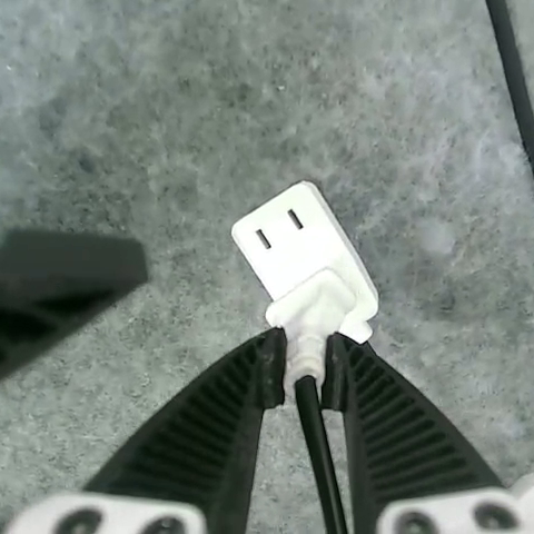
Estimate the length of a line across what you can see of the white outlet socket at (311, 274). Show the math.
Real size ≈ 3.2 cm
Endpoints: (272, 299), (354, 247)
Apparent size = √((354 - 272)² + (299 - 247)²) = 97 px
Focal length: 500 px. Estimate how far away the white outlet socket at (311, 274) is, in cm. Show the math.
Distance from the camera = focal length · real size / apparent size = 500 · 3.2 / 97 = 16.5 cm
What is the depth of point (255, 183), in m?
0.172
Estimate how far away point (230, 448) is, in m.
0.091
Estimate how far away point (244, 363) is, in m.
0.118
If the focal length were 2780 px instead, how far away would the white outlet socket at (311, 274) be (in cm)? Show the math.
Distance from the camera = focal length · real size / apparent size = 2780 · 3.2 / 97 = 91.7 cm
